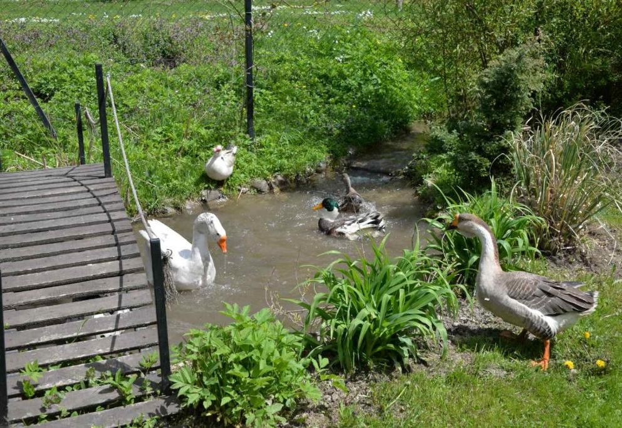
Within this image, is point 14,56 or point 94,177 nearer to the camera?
point 94,177

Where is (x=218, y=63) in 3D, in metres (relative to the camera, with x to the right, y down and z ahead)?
(-1.75, -2.84, 12.17)

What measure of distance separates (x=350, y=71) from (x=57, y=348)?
9.45 metres

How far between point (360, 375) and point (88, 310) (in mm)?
1784

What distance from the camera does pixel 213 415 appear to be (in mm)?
3578

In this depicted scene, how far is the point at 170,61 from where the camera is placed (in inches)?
510

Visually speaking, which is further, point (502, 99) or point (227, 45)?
point (227, 45)

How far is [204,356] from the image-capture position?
3.53 m

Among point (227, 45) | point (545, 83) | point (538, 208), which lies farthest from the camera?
point (227, 45)

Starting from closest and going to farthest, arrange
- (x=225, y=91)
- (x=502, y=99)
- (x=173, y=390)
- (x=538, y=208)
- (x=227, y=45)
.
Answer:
(x=173, y=390)
(x=538, y=208)
(x=502, y=99)
(x=225, y=91)
(x=227, y=45)

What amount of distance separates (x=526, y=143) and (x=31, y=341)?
4805 millimetres

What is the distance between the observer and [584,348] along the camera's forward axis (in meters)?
4.50

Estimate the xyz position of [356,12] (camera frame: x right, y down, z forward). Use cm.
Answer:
(105, -468, 1495)

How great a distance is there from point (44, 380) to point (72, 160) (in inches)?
206

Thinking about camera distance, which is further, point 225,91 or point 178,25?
point 178,25

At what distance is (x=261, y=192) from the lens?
366 inches

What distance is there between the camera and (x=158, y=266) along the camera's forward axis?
11.0ft

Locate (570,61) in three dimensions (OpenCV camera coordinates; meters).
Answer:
(3.72, -2.18, 9.20)

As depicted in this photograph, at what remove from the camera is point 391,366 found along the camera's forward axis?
13.8ft

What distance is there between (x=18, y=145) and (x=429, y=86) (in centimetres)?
702

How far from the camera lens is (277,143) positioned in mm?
10055

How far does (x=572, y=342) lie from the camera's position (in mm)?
4574

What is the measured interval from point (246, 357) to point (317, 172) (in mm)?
6729
